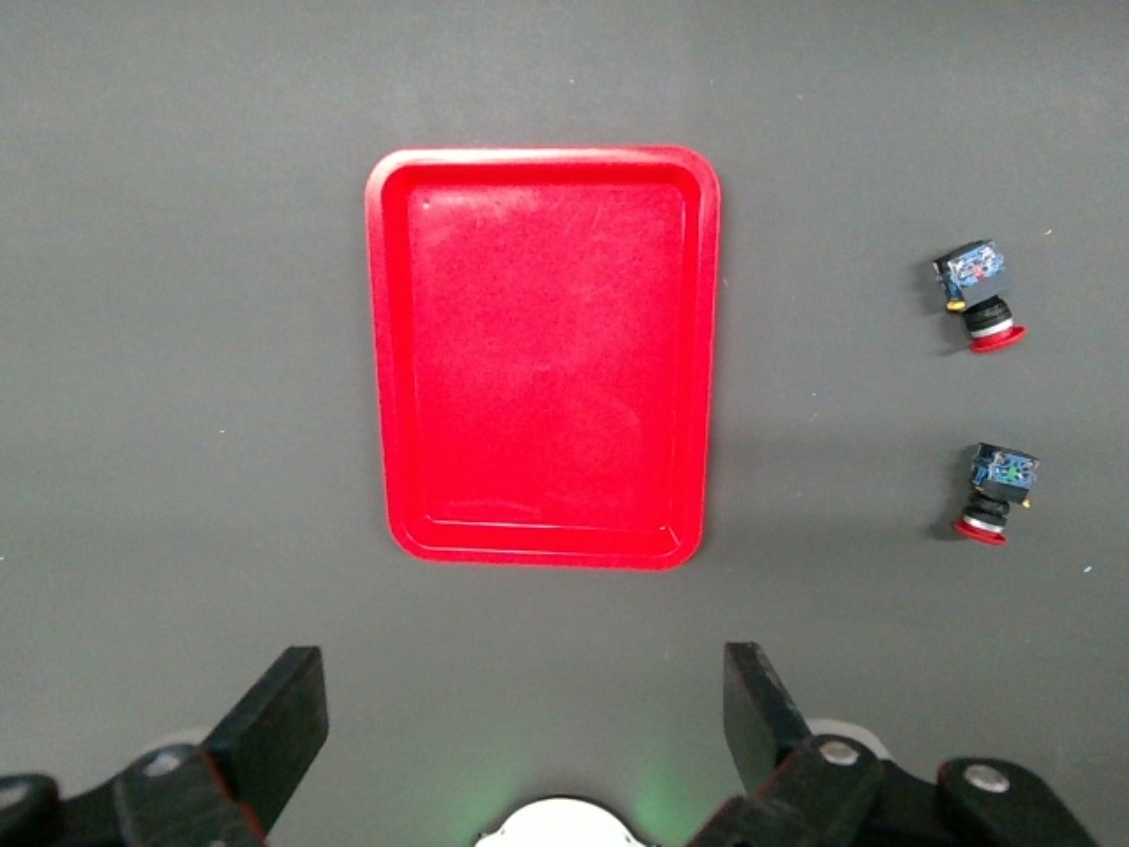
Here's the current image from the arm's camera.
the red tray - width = 26.8 cm.
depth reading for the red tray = 56.1 cm.
